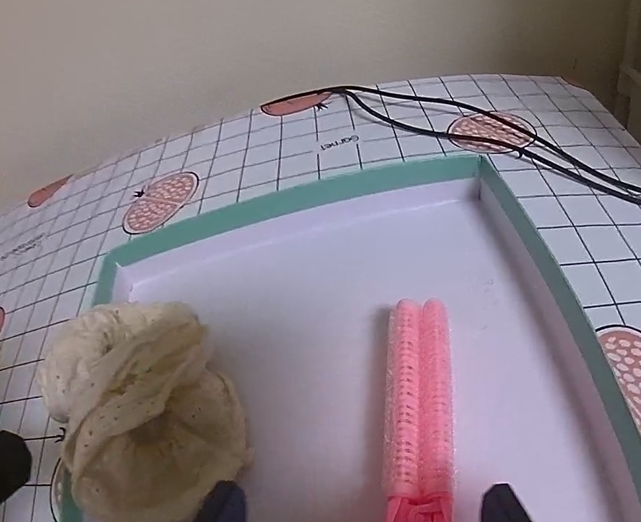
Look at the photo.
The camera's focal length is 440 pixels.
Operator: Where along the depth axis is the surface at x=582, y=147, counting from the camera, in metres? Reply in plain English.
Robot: From the lens, the surface at x=582, y=147 is about 0.281 metres away.
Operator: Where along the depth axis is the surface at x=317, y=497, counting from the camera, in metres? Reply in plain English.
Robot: From the lens, the surface at x=317, y=497 is about 0.154 metres away.
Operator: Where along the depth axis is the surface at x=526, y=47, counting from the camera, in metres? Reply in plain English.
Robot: From the lens, the surface at x=526, y=47 is about 0.394 metres away.
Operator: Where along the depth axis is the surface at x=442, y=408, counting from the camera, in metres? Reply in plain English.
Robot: From the lens, the surface at x=442, y=408 is about 0.146 metres away.
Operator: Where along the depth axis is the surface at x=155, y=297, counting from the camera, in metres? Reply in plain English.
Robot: From the lens, the surface at x=155, y=297 is about 0.254 metres away.
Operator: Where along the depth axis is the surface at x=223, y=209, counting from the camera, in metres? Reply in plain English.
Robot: From the lens, the surface at x=223, y=209 is about 0.250 metres away.
